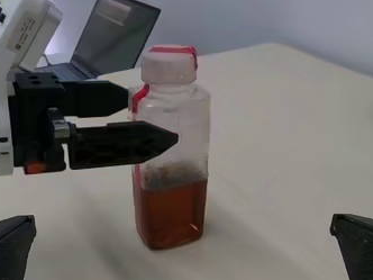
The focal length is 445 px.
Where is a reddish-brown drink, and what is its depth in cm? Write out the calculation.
Position in the image: (172, 213)
Edges: (170, 45), (170, 247)
Span in the image = 247 − 45 = 202 px
Actual span ≈ 15.1 cm
Depth = focal length × actual span ÷ span in the image = 445 × 15.1 ÷ 202 = 33.3 cm
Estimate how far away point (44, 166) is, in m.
0.284
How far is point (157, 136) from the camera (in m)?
0.282
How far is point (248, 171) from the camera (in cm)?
44.4
